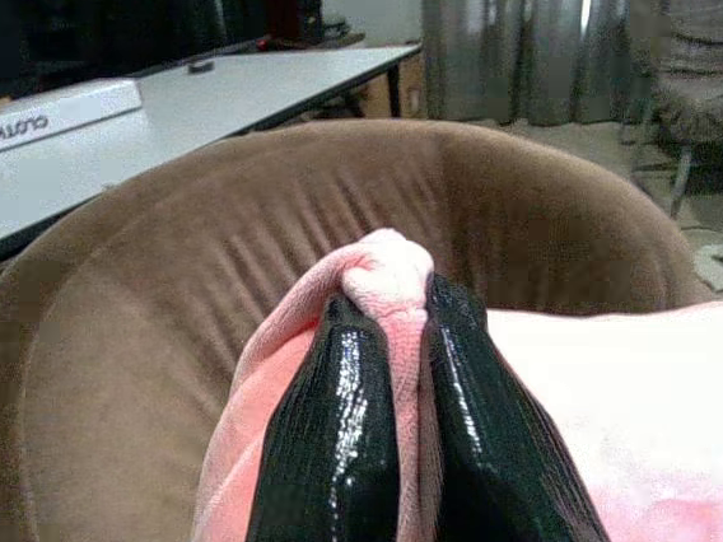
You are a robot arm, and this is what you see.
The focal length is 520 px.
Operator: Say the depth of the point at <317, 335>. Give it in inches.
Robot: 3.0 in
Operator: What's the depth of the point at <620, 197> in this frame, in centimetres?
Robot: 65.8 cm
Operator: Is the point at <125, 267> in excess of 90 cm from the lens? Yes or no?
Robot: no
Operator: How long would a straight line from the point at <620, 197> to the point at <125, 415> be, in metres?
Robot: 0.609 m
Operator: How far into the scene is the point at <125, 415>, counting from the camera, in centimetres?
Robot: 41.7 cm
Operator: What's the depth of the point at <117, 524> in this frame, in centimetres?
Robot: 35.7 cm
